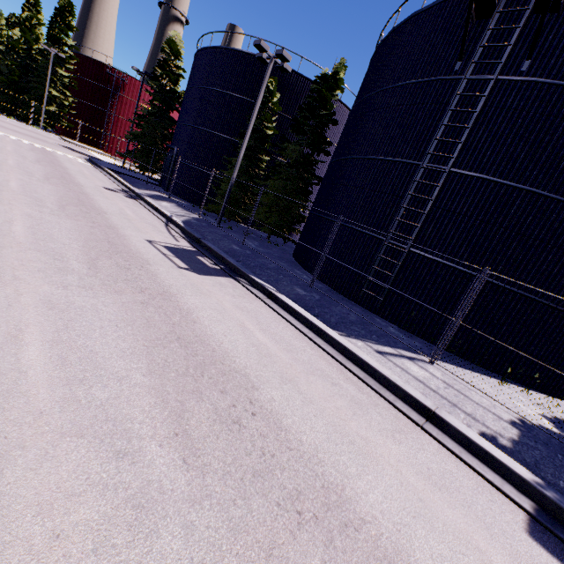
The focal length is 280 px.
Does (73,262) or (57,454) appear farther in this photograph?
(73,262)

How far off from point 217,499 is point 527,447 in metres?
6.87

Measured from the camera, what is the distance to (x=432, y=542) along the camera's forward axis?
3.12 metres

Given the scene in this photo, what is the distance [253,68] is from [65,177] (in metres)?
15.7

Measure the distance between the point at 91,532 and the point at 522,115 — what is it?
44.8ft

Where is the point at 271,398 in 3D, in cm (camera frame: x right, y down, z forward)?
(-16, 181, 436)

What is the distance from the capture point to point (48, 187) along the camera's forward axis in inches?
449

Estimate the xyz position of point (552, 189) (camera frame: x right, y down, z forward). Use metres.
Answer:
(8.60, -2.96, 8.98)

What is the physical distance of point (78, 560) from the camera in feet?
6.44

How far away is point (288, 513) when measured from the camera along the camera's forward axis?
2.82m

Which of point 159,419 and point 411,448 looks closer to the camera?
point 159,419

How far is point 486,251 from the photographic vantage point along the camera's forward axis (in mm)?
9766

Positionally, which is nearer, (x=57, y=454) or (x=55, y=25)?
(x=57, y=454)

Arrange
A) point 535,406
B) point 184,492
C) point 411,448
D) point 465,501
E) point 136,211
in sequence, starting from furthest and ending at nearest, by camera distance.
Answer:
point 136,211
point 535,406
point 411,448
point 465,501
point 184,492

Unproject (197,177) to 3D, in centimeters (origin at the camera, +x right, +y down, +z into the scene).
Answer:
(-719, -892, 2408)

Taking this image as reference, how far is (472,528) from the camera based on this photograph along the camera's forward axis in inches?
138

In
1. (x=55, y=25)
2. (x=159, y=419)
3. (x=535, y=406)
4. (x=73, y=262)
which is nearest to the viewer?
(x=159, y=419)

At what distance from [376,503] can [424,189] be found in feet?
34.5

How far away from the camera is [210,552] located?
2.29 meters

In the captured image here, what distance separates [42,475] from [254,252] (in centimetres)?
1245

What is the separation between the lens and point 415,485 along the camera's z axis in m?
3.82

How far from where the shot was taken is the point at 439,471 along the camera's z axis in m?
4.25

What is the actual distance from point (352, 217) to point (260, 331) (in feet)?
28.0
